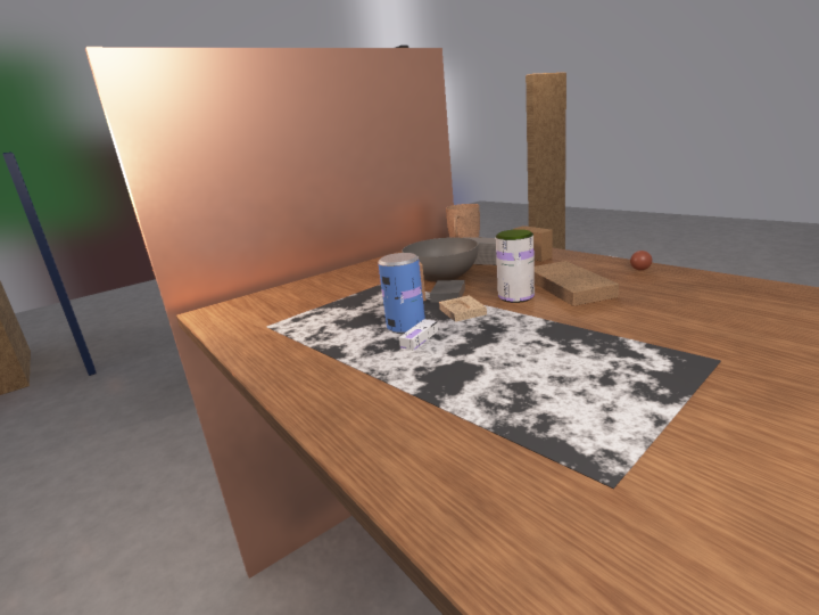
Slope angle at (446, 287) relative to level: 1 deg
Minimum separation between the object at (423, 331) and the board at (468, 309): 5 centimetres
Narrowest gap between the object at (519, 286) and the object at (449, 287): 7 centimetres
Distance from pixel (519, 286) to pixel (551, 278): 8 centimetres
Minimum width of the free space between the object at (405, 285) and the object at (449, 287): 8 centimetres
